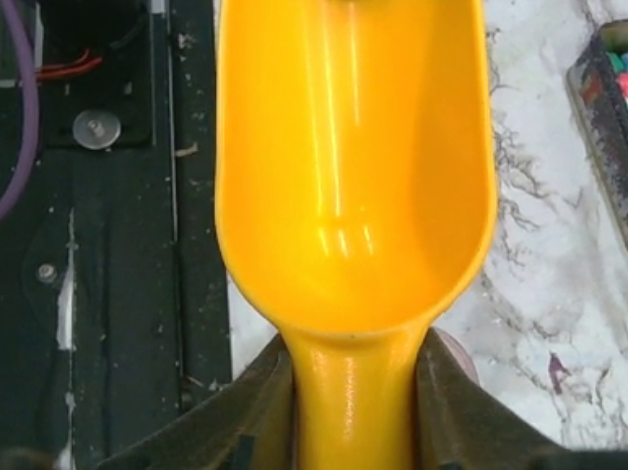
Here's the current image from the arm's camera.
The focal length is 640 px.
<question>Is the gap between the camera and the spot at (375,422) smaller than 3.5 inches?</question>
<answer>no</answer>
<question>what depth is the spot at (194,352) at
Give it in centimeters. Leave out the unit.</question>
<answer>40.6</answer>
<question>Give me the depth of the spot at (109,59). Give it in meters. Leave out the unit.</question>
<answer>0.465</answer>
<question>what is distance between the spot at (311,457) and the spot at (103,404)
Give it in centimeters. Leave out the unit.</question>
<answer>30.3</answer>
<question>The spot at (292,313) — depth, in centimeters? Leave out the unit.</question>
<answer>12.2</answer>
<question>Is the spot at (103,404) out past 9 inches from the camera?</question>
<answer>yes</answer>
